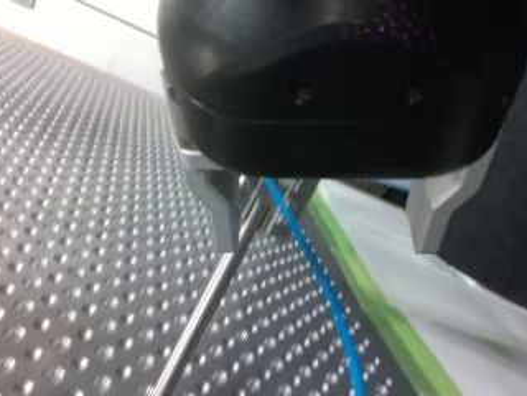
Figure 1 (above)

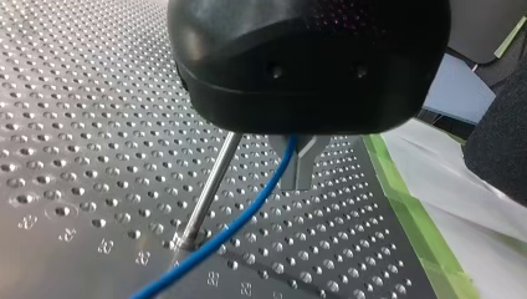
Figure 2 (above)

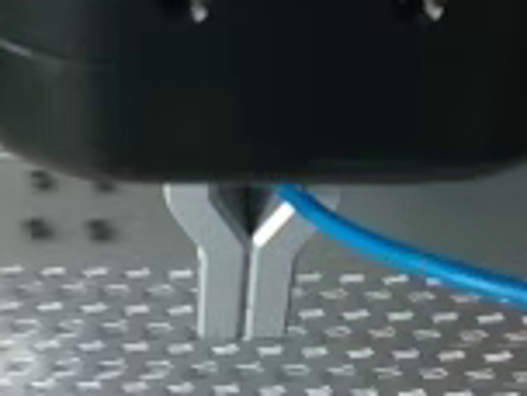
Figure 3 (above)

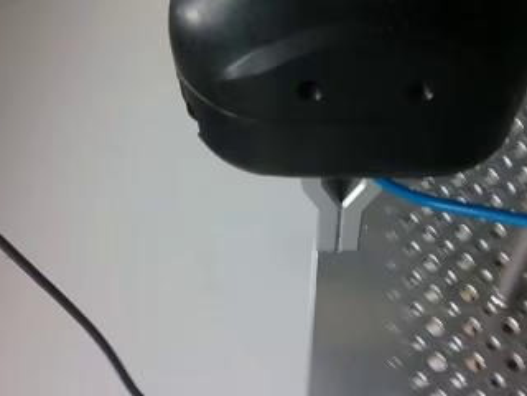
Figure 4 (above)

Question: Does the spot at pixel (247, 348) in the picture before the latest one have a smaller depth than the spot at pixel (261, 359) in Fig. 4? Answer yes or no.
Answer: No.

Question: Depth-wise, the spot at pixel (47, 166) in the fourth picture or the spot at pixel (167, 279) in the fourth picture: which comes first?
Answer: The spot at pixel (167, 279) in the fourth picture.

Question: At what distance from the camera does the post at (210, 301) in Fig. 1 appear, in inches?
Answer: 7.6 inches.

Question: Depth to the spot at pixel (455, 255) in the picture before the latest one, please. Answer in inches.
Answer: 20.0 inches.

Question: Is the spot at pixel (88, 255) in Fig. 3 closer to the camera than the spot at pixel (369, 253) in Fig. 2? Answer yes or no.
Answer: No.

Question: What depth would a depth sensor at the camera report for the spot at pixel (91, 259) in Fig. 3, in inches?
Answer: 19.4 inches.

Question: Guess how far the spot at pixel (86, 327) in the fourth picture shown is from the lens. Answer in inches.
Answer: 10.0 inches.

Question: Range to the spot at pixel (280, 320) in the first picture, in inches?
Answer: 13.5 inches.

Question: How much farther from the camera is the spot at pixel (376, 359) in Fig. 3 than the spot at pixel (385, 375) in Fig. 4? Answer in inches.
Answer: 7.8 inches.

